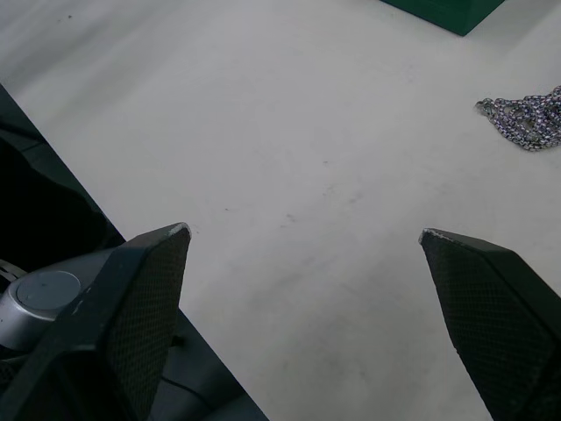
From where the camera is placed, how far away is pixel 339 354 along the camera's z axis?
13.4 cm

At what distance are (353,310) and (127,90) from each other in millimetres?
223

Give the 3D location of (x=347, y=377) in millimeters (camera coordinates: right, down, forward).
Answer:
(26, 64, 129)

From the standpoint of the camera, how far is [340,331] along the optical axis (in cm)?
13.8

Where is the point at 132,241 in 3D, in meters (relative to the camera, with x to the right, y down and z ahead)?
(-0.035, 0.008, 0.080)

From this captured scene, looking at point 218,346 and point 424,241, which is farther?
point 218,346

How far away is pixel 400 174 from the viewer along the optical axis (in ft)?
0.535

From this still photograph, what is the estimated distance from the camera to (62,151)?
9.63 inches

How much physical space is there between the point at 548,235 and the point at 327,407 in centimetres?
10.8

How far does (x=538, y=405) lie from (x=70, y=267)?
0.416 meters

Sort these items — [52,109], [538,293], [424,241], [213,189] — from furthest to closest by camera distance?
[52,109] > [213,189] > [424,241] > [538,293]

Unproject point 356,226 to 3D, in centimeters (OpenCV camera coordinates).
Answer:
(3.5, 0.8, 15.8)

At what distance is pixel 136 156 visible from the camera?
0.725 ft

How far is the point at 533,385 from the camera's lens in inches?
2.40

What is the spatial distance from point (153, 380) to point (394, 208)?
4.75 inches

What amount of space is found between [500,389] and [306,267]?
0.307 ft

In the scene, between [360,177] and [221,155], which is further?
[221,155]

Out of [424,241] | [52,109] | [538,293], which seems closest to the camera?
[538,293]

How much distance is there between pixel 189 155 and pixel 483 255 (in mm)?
172

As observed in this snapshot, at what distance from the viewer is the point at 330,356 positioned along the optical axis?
0.442 feet

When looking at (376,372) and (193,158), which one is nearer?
(376,372)

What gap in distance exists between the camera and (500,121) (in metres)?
0.160

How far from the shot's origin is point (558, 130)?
14.9 cm
